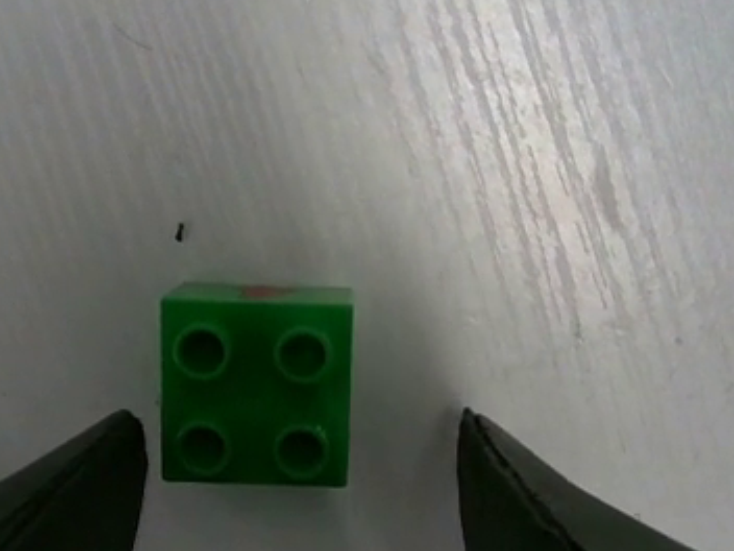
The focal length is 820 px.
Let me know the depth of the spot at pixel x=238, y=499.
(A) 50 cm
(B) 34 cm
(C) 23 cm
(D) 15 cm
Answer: D
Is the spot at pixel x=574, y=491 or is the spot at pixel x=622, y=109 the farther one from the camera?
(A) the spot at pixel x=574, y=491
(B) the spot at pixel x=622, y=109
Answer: B
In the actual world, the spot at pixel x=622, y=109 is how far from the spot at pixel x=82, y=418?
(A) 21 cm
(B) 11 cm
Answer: B
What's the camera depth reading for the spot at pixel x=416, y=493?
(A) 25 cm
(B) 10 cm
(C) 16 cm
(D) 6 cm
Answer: C
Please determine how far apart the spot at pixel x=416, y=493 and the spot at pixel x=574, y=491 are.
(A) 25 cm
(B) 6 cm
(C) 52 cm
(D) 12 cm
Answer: B
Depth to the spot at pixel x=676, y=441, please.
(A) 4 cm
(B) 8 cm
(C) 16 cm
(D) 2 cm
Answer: C
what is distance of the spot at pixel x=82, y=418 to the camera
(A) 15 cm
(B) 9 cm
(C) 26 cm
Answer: A
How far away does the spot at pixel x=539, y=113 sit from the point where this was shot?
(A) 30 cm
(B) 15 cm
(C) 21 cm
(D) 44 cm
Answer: B
